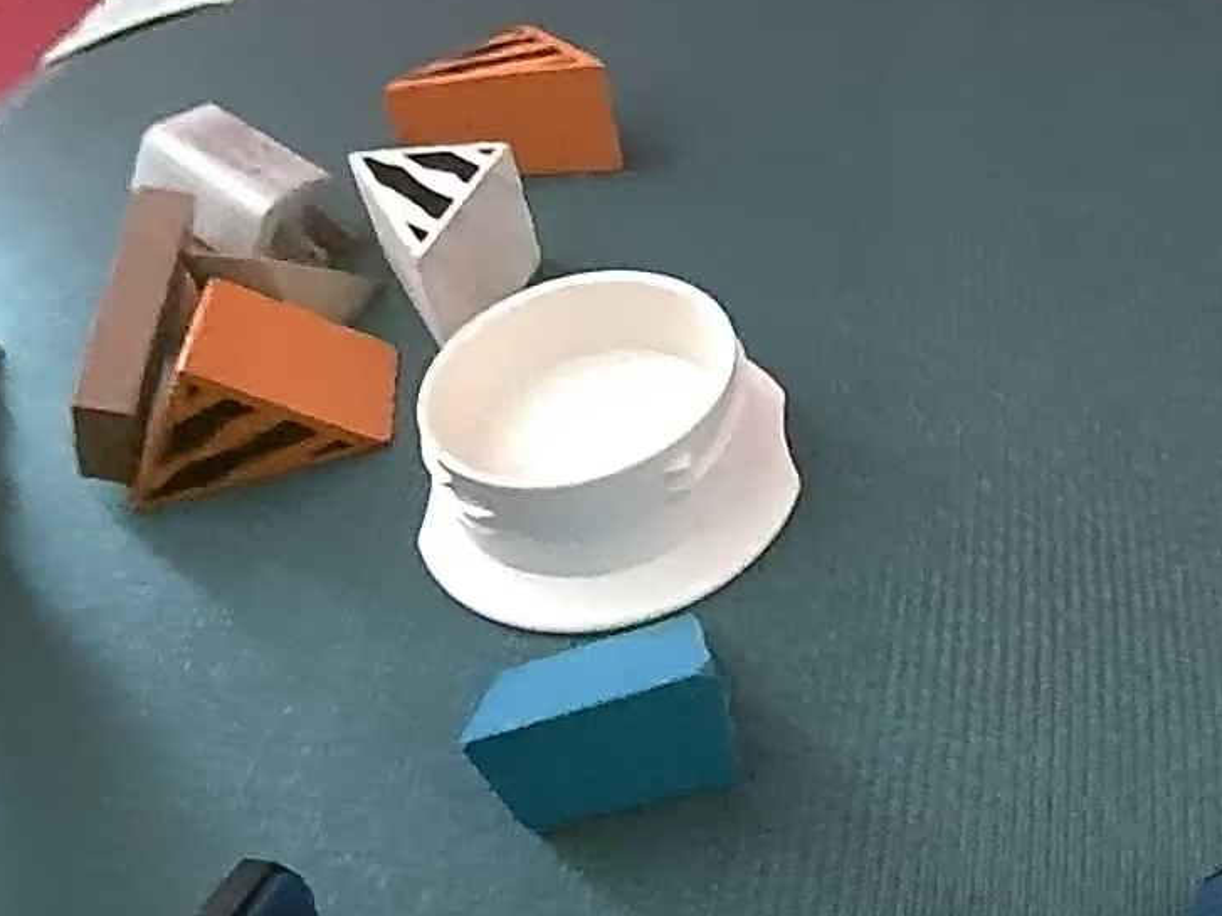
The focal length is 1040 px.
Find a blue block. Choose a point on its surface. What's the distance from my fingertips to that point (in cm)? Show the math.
Where the fingertips would meet: pixel (752, 857), depth ~ 12.9 cm
Blue block: pixel (609, 726), depth ~ 12.0 cm
Forward = object depth - fingertip depth = 12.0 - 12.9 = -0.9 cm
Right of the fingertips ~ -1.7 cm
Down from the fingertips ~ -1.8 cm
Straight-line distance = sqrt(forward**2 + right**2 + down**2) = sqrt((-0.9)**2 + (-1.7)**2 + (-1.8)**2) = 2.6 cm
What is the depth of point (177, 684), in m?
0.15
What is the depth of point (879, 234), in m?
0.21
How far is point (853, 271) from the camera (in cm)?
19.9
